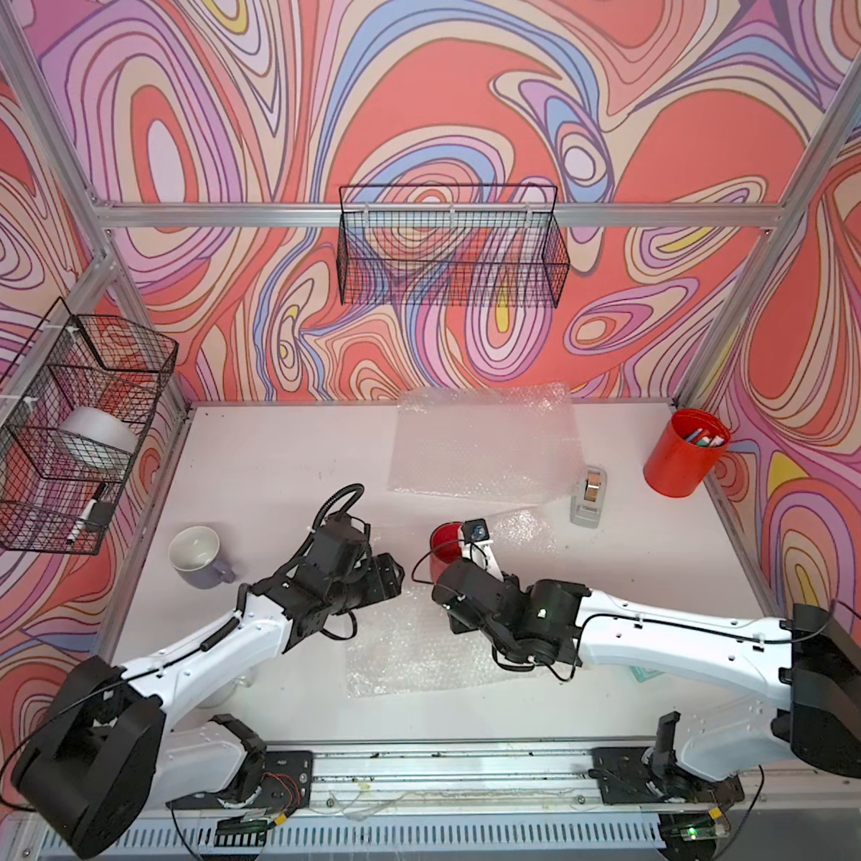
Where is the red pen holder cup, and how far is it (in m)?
(681, 461), 0.988 m
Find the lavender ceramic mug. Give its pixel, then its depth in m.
(200, 567), 0.873 m
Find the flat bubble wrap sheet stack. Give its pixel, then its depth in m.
(522, 438), 1.147 m
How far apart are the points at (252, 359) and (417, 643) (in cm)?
70.8
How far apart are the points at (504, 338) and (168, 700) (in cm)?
93.1
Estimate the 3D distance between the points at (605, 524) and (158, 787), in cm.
83.6
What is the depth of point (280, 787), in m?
0.732
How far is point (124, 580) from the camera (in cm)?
99.4
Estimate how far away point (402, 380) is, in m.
1.228
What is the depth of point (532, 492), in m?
1.064
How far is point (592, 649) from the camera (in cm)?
51.8
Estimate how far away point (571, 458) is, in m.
1.094
